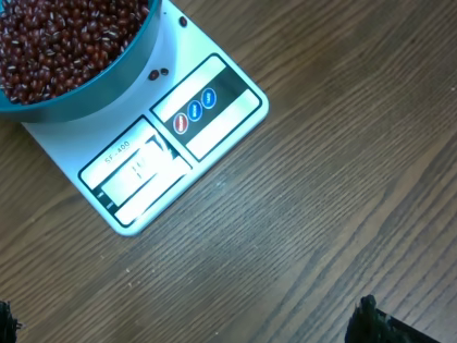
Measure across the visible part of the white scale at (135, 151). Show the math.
Physical span ≈ 15.1 cm
Edge pixels: (75, 184), (223, 51)
Span in the image = √((223 - 75)² + (184 - 51)²) = 199 px
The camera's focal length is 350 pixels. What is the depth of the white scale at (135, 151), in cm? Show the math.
Depth = focal length · physical span / span in the image = 350 · 15.1 / 199 = 26.6 cm
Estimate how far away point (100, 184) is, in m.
0.263
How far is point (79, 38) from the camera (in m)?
0.241
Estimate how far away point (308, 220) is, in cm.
26.4
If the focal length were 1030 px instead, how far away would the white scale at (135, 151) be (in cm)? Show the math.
Depth = focal length · physical span / span in the image = 1030 · 15.1 / 199 = 78.2 cm
